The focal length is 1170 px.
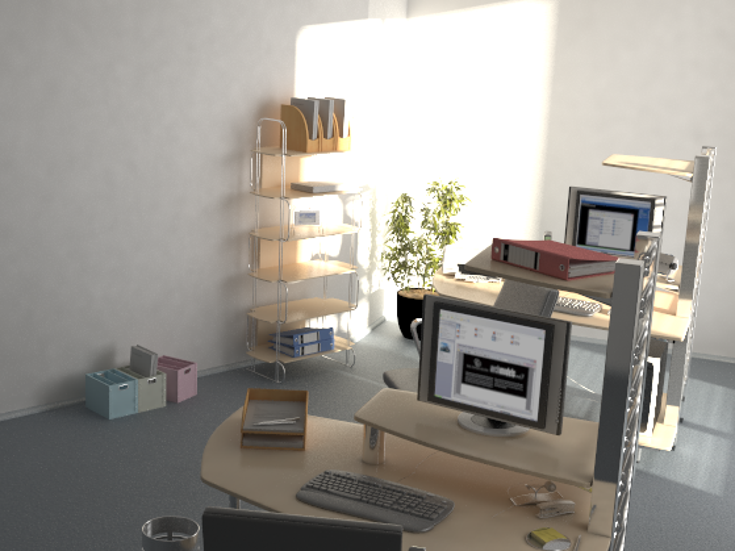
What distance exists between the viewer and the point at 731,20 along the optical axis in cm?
749

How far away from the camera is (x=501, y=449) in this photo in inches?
147

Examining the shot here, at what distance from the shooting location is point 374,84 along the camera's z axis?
7707 mm

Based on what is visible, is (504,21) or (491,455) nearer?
(491,455)

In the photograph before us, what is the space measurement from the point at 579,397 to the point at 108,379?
9.11ft

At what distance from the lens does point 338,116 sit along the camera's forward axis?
7.03m

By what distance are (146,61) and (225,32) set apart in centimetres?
56

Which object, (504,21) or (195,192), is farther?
(504,21)

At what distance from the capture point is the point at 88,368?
21.3ft

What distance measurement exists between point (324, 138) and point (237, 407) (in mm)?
1661

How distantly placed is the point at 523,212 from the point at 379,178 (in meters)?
1.04

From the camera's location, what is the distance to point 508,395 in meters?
3.81

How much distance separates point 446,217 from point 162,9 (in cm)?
251

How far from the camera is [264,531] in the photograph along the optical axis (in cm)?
279

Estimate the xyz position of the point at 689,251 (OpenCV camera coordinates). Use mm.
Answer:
(1636, -119, 6018)

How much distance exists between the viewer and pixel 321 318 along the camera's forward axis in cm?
769

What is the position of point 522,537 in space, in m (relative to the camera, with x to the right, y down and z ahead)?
(0.46, 0.78, 3.47)

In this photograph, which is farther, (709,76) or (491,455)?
(709,76)

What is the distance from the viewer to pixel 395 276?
7.95m

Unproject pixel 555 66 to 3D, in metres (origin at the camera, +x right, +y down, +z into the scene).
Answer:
(1.26, -1.40, 7.91)

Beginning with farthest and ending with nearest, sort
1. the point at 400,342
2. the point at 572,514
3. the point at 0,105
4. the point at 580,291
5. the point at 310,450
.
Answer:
1. the point at 400,342
2. the point at 0,105
3. the point at 310,450
4. the point at 572,514
5. the point at 580,291

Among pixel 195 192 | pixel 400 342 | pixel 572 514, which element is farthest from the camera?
pixel 400 342

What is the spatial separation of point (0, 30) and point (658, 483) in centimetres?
396
